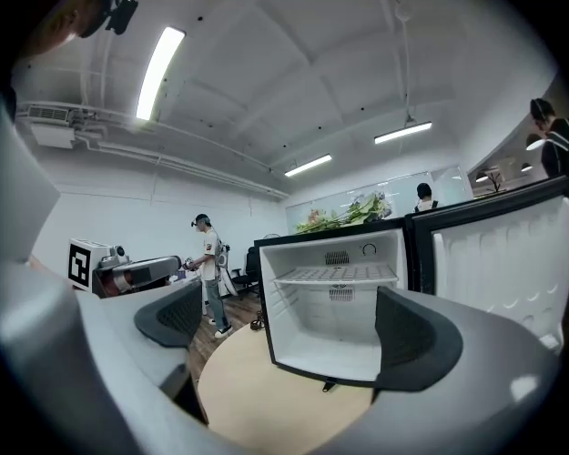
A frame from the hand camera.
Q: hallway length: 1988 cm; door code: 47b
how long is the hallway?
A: 1988 cm
Q: At what distance from the camera does the spot at pixel x=232, y=163 appear? Answer in m. A rough figure will do.
A: Approximately 3.6 m.
Q: I need the actual distance from the spot at pixel x=232, y=163 to the fridge at x=337, y=308, not the on-screen one. Answer in m. A rough figure will do.
A: Approximately 4.2 m.
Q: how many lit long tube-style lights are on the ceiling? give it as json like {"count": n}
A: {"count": 3}
Q: Who's closer to the camera, the spot at pixel x=383, y=247 or the spot at pixel x=164, y=227?
A: The spot at pixel x=383, y=247.
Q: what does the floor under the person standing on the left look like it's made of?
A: it looks like wood or wood-effect planks.
Q: What's the distance to the fridge at x=337, y=308 from the camera position? Answer in m. A rough figure will do.
A: Approximately 0.5 m.
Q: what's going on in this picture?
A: a fisheye view past gripper jaws shows an open, empty mini fridge on a round table with flowers on top, in a white room with a few people around.
